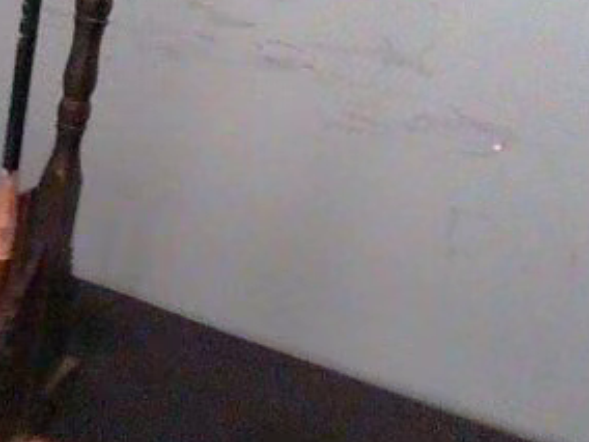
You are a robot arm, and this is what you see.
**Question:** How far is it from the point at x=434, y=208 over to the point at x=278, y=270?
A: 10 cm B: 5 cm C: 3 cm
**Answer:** A

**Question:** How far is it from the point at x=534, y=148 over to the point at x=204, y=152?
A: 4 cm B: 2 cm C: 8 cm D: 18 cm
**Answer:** D

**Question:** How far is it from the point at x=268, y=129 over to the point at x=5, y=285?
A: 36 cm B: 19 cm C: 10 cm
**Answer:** B

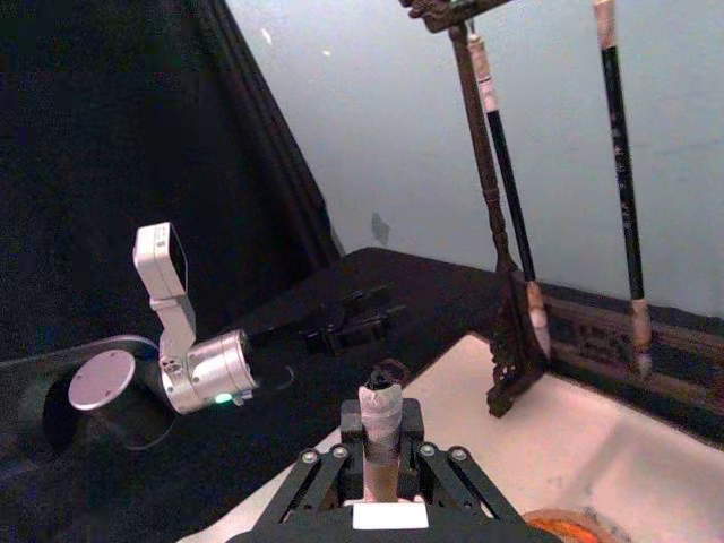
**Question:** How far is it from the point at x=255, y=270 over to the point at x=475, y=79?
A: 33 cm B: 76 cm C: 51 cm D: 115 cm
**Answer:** B

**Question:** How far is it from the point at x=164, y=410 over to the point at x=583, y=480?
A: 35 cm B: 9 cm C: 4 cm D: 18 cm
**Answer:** A

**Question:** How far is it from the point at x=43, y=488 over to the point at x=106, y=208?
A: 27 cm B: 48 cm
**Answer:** B

